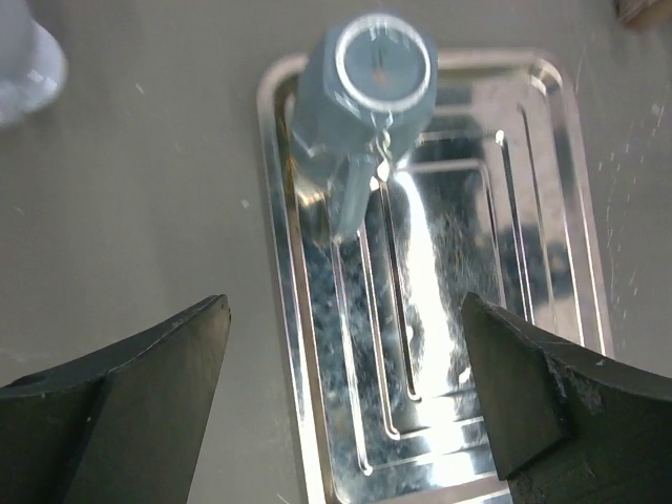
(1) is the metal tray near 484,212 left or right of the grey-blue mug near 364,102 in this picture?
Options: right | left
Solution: right
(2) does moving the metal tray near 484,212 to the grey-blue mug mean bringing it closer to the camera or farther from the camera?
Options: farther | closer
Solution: closer
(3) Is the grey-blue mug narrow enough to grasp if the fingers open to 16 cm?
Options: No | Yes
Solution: Yes
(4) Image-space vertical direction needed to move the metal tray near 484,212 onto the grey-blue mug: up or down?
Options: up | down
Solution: up
